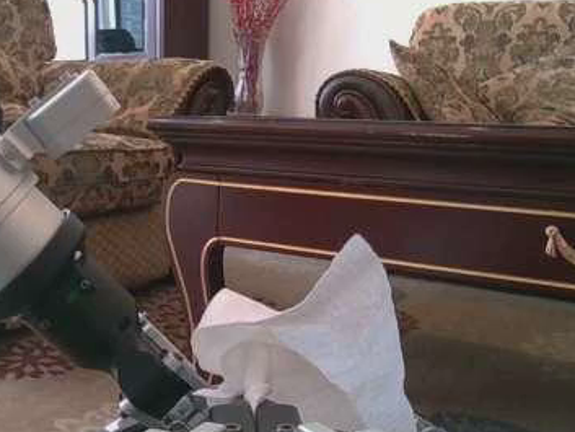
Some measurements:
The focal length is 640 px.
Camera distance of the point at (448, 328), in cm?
165.5 centimeters

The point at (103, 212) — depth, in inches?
60.0 inches

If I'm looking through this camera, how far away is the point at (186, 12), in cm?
323.8 centimeters

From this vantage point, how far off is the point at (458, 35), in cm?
260.1 centimeters

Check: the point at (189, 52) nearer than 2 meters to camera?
no

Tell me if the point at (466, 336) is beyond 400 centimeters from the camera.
no

